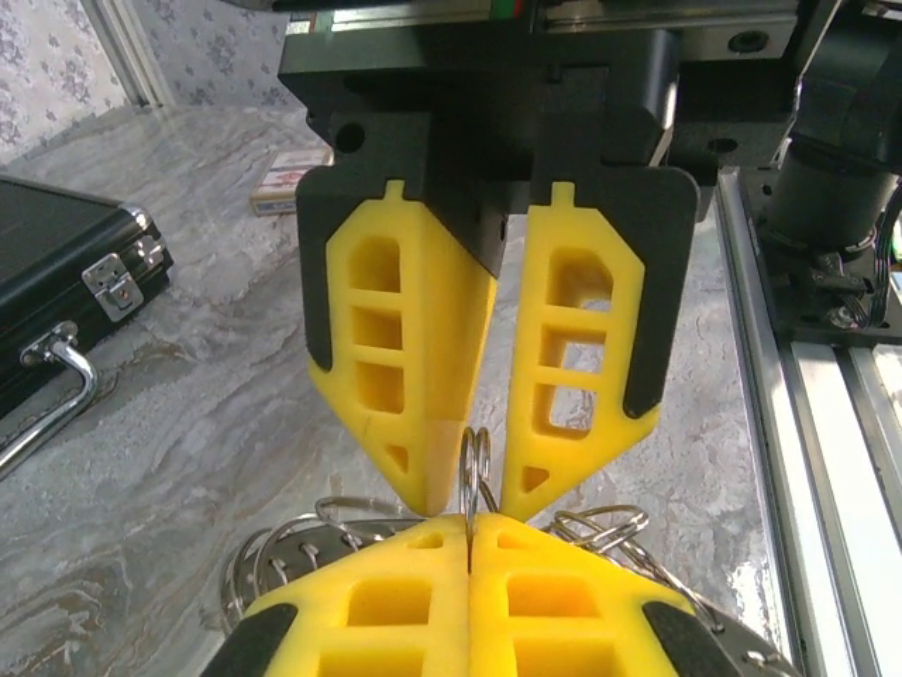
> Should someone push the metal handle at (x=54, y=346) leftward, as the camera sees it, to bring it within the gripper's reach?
no
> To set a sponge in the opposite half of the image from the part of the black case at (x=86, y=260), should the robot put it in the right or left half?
right
